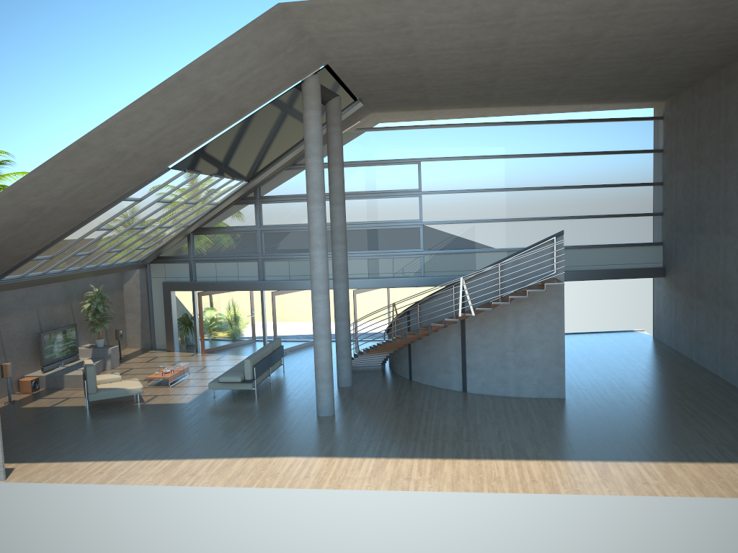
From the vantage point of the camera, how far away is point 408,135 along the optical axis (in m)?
18.8

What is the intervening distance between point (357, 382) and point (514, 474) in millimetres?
6524

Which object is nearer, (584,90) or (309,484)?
(309,484)

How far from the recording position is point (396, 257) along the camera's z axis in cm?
1910

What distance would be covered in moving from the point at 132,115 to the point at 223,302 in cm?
1141

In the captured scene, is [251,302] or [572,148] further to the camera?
[251,302]

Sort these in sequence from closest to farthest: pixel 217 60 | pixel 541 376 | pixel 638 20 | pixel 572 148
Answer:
1. pixel 217 60
2. pixel 638 20
3. pixel 541 376
4. pixel 572 148

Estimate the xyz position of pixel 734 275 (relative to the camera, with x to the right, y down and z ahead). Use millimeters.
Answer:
(8129, -24, 14233)

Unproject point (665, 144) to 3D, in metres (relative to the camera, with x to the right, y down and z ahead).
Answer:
(8.66, -3.86, 18.67)

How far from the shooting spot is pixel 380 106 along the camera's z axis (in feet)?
58.0

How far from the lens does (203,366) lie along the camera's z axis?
60.1ft

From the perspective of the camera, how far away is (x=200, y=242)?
20.3m

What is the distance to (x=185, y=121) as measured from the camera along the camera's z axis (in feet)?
37.2

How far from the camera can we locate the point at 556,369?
13799mm

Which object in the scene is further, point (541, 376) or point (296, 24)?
point (541, 376)

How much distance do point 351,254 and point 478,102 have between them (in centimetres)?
568

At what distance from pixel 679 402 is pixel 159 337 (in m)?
15.6

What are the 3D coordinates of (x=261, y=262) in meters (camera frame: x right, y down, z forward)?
(-3.33, -0.43, 19.73)

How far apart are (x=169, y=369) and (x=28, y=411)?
11.6 ft

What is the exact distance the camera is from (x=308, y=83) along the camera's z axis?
41.4 feet

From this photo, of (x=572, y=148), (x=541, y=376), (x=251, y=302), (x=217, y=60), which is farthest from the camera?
(x=251, y=302)

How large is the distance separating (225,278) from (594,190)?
11.6 metres

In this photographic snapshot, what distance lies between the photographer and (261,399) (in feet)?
48.0
